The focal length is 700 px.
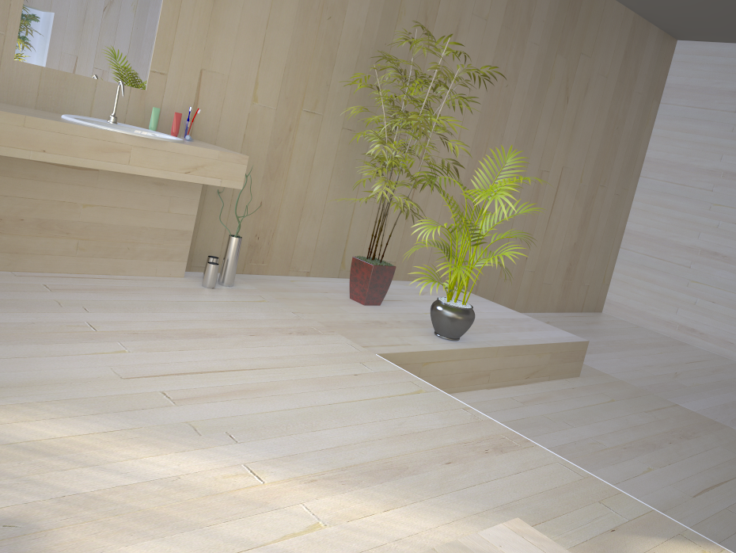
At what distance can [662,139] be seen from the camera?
7334mm

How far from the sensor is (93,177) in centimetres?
349

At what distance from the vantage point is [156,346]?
284 centimetres

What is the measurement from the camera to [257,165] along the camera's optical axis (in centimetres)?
426

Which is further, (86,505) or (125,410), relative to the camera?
(125,410)

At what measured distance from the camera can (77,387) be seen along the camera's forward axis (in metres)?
2.32

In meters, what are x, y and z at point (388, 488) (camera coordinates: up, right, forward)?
(-0.63, 0.06, 2.14)

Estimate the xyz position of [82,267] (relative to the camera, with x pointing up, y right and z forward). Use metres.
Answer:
(0.05, -1.46, 3.60)

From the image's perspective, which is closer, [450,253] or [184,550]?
[184,550]

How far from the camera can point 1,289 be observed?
3089 mm

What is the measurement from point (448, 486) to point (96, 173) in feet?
7.72

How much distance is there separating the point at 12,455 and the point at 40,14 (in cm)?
227

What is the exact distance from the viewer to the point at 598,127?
6689 mm

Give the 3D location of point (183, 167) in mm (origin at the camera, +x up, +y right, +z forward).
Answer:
(525, -892, 3360)

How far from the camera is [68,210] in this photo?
3.46 m

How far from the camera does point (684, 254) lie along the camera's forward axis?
281 inches

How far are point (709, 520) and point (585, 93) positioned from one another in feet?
14.1

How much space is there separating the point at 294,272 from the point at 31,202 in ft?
5.88

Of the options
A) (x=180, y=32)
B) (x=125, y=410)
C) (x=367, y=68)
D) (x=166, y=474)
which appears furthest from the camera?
(x=367, y=68)

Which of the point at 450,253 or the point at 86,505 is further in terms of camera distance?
the point at 450,253

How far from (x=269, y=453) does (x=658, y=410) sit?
3216 mm

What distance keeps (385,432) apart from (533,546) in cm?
86

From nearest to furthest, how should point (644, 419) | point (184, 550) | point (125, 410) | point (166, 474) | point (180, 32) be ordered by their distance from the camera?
point (184, 550), point (166, 474), point (125, 410), point (180, 32), point (644, 419)
